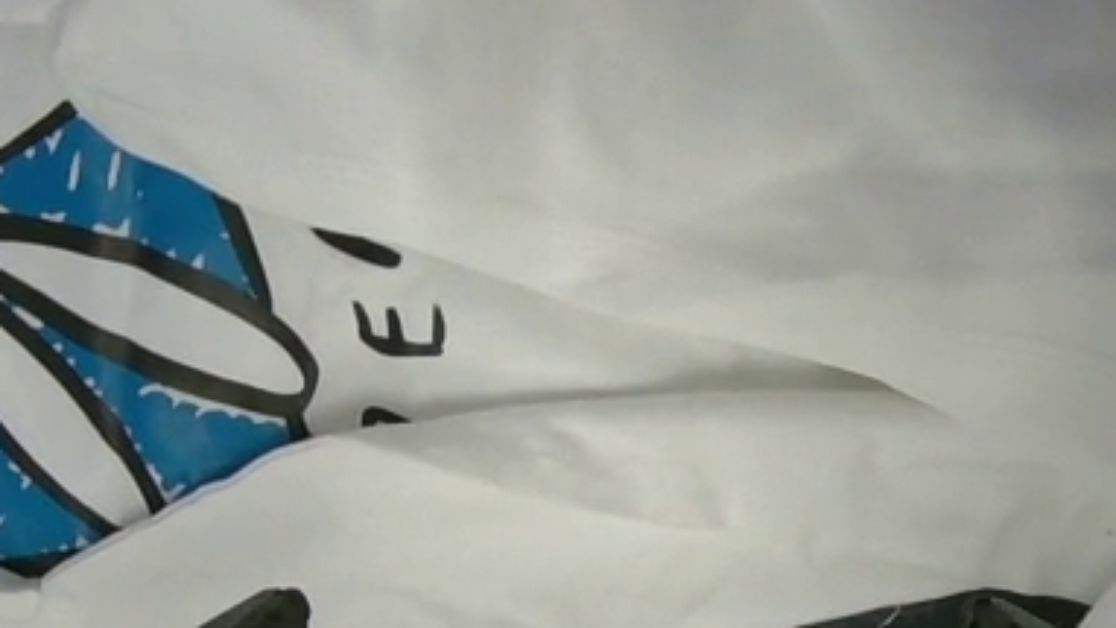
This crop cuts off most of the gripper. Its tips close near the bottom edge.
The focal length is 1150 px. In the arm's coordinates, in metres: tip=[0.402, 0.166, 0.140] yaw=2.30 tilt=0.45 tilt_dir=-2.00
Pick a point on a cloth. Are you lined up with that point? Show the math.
Cloth: at (775, 65)
Where the gripper would land: (727, 335)
Gap right in the picture ≈ 0.008 m
Gap up in the picture ≈ 0.055 m
Picture right, in the arm's axes = (cos(yaw), sin(yaw)) = (cos(2.30), sin(2.30)) = (-0.666, 0.746)
Picture up, in the arm's axes = (-sin(yaw), cos(yaw)) = (-0.746, -0.666)
Move = gap right · picture right + gap up · picture up = 0.008 · (-0.666, 0.746) + 0.055 · (-0.746, -0.666) = (-0.046, -0.031) m
New position = tip + move = (0.402, 0.166) + (-0.046, -0.031) = (0.356, 0.135) m
Length of the move = √((-0.046)² + (-0.031)²) = 0.055 m
Lined up (within 0.02 m)? 0.055 ≥ 0.02, so no
